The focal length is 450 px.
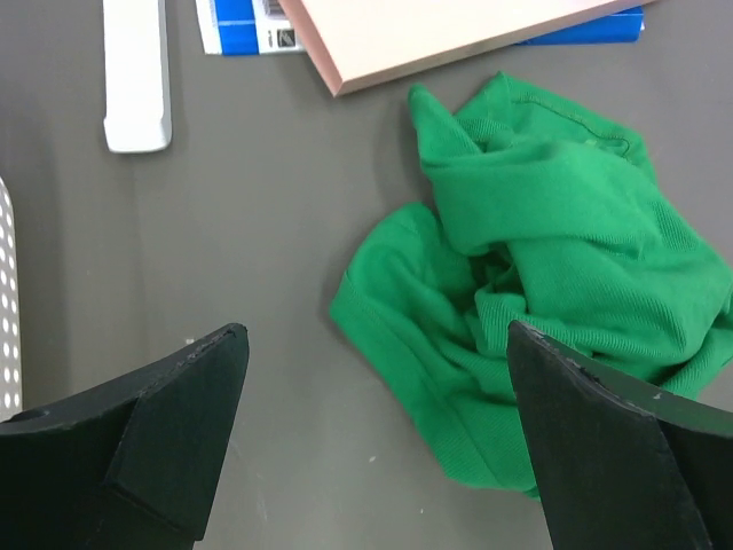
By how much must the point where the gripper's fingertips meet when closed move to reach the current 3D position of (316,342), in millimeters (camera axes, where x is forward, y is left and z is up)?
(105, 33, -18)

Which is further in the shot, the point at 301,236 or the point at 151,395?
the point at 301,236

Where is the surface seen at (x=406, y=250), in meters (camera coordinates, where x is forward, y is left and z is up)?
(0.251, -0.019, 0.014)

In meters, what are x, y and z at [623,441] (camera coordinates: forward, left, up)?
(0.078, -0.045, -0.029)

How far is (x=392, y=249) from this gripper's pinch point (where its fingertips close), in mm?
106

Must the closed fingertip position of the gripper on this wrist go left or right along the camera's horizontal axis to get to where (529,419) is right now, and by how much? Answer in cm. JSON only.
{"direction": "right", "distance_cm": 4.4}

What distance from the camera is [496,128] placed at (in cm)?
27.3

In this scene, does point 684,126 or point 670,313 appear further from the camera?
point 684,126

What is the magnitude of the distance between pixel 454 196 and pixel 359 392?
0.395 ft

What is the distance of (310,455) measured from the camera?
0.793 ft

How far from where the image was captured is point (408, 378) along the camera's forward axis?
253 millimetres

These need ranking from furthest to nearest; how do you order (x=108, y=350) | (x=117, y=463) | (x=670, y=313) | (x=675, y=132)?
1. (x=675, y=132)
2. (x=108, y=350)
3. (x=670, y=313)
4. (x=117, y=463)

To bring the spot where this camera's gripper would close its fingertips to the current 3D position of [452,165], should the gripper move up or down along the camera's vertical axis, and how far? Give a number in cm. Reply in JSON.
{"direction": "up", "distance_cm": 7.8}

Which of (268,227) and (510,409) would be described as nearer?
(510,409)

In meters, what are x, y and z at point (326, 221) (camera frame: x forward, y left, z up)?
(0.270, 0.027, 0.033)

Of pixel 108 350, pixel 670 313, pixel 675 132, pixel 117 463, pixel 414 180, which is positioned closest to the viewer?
pixel 117 463

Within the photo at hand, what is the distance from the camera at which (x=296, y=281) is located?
0.259 meters

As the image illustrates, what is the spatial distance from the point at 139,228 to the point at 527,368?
8.60 inches

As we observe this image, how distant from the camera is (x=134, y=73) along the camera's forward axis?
245mm

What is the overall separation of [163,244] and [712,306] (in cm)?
29.9

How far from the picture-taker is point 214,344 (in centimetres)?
12.3

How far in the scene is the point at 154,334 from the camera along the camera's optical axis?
0.239 m

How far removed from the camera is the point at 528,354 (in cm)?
12.8

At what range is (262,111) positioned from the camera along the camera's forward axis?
0.277 meters

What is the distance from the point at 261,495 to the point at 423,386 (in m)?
0.104
